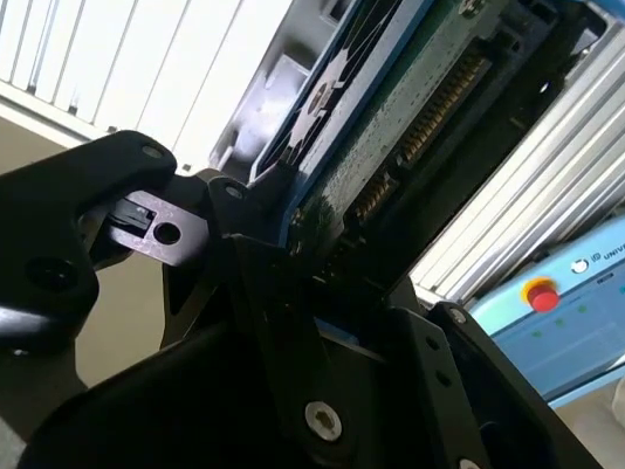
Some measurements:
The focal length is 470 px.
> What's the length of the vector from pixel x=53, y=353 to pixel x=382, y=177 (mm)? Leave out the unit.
71
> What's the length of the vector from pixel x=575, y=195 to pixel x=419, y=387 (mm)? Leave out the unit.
485
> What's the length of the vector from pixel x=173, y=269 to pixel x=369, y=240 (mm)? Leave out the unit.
47
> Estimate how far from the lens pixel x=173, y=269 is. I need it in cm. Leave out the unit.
11
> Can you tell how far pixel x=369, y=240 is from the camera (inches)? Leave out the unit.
4
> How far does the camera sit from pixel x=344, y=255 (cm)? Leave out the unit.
11
